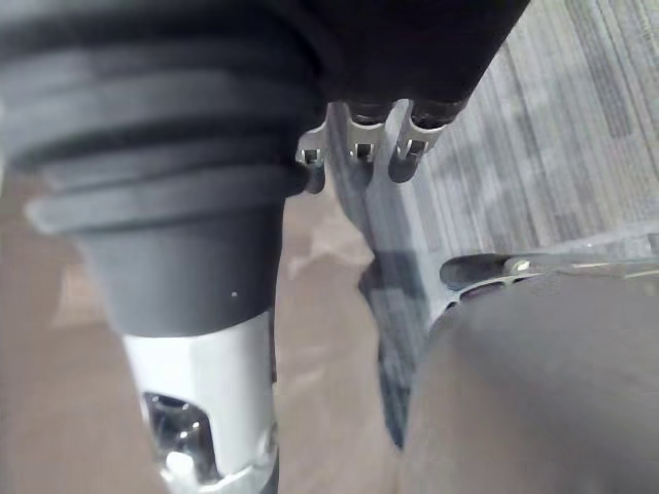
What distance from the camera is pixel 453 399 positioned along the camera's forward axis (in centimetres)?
12.3

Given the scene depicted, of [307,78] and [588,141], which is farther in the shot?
[588,141]

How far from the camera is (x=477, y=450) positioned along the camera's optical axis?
103 millimetres

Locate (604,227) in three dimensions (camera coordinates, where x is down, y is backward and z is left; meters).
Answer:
(-0.051, -0.476, -0.437)

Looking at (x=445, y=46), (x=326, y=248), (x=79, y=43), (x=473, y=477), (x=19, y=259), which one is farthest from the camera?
(x=326, y=248)

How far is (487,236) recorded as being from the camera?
542 mm

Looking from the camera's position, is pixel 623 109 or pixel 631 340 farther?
pixel 623 109

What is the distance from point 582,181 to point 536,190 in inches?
2.44

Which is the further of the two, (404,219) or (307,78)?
(404,219)

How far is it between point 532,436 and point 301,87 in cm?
10.9

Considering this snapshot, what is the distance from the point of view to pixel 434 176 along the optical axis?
0.581 m

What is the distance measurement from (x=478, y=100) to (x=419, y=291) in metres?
0.359

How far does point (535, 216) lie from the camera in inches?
20.24

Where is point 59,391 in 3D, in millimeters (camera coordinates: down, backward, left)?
(57, -135, 115)

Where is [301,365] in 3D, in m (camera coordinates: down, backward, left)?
(0.095, -0.282, 0.018)

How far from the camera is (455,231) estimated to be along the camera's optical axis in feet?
1.847

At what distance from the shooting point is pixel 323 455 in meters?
0.278

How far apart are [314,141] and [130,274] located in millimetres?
109

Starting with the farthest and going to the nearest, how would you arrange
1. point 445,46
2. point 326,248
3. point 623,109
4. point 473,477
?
1. point 623,109
2. point 326,248
3. point 473,477
4. point 445,46

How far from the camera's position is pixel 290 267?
0.300 metres

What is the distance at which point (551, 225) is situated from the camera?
50.5 centimetres

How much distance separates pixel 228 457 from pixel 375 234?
1.927 ft
